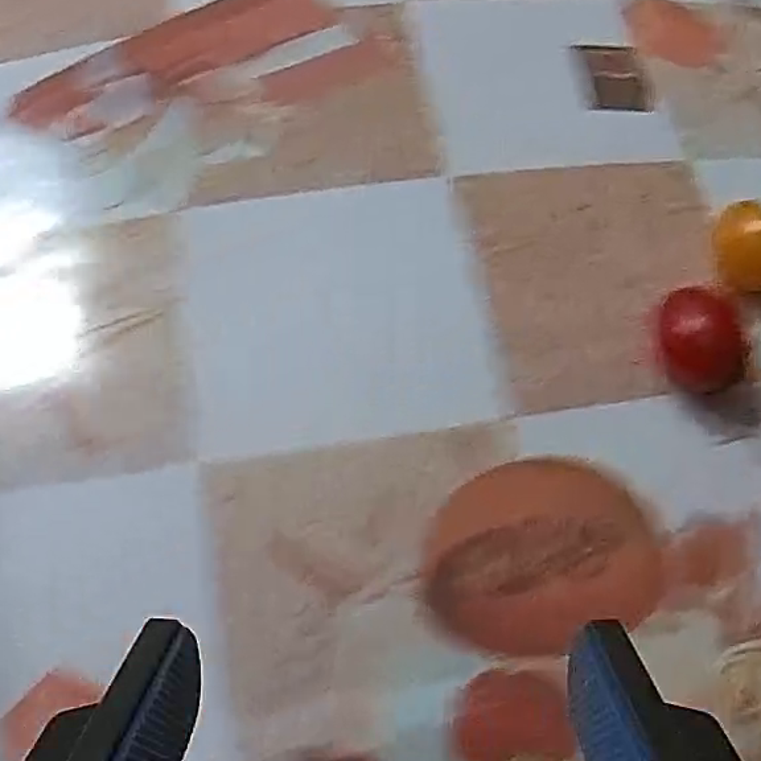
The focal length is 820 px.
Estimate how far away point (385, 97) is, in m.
0.199
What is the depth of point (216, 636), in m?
0.155
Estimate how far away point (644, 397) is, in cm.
17.5
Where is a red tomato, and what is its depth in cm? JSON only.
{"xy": [702, 342], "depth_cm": 16.2}
